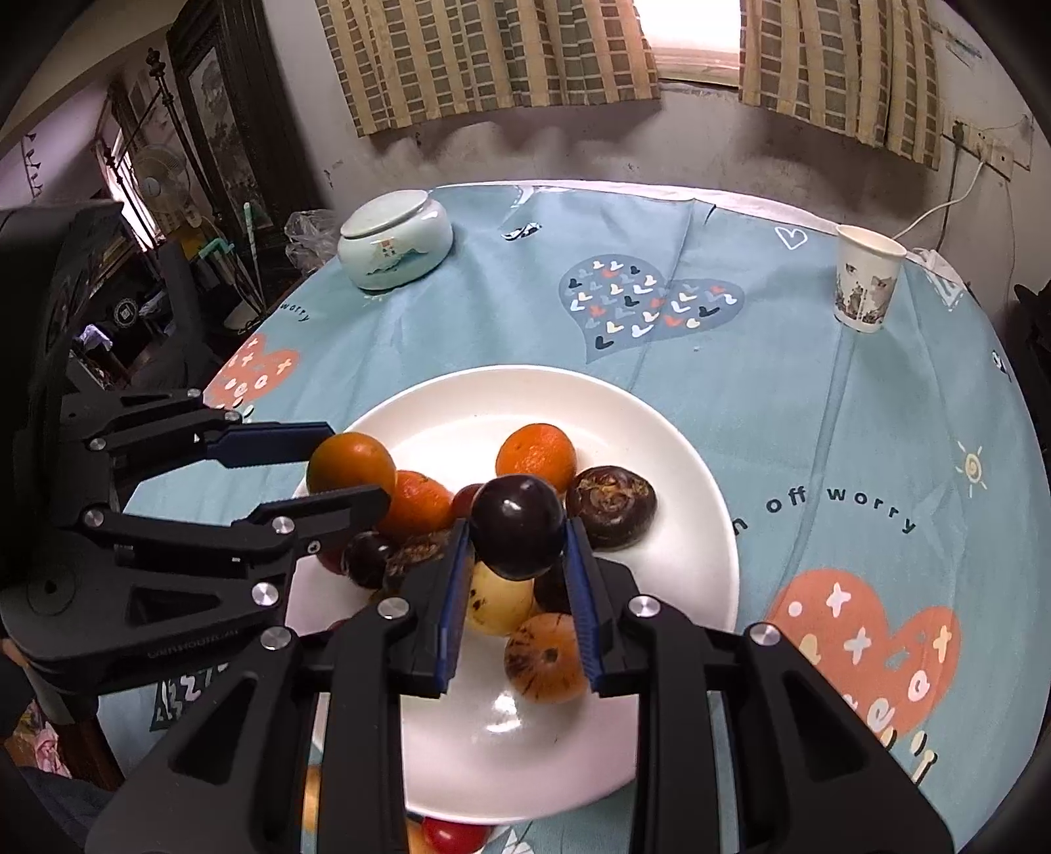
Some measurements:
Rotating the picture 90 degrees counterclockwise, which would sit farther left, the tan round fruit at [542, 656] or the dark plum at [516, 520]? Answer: The dark plum.
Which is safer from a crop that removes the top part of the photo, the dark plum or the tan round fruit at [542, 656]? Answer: The tan round fruit.
